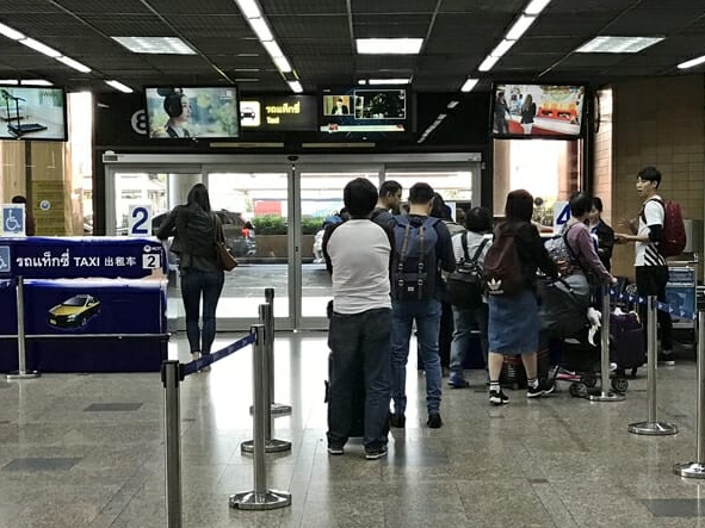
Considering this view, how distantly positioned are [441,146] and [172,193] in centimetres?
375

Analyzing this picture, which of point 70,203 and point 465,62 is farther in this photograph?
point 70,203

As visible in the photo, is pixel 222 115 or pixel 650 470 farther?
pixel 222 115

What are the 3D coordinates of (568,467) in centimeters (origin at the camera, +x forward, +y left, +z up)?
(591, -125, -118)

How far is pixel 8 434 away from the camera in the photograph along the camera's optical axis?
7087 millimetres

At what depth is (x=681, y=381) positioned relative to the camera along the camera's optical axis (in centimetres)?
899

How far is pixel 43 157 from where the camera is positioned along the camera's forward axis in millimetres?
14081

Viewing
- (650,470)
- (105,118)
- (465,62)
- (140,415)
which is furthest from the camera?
(105,118)

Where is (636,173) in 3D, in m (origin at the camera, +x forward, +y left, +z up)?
(12.64, -3.54, 1.13)

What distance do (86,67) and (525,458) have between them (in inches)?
303

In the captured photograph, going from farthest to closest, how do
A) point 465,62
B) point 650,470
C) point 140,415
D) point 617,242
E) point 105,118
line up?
point 105,118 > point 465,62 > point 617,242 > point 140,415 > point 650,470

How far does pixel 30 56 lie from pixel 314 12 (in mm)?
3847

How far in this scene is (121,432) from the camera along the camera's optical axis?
709 cm

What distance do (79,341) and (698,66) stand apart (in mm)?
7454

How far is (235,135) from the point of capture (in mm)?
11780

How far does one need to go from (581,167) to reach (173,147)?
18.2 ft

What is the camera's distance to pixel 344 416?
6229 millimetres

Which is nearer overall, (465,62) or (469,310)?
(469,310)

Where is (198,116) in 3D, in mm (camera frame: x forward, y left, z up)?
(11712, 1754, 1689)

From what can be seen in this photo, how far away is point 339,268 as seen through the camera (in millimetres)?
6040

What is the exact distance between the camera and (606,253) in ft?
30.7

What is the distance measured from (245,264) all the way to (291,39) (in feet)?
15.2

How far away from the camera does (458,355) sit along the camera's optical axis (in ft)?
28.7
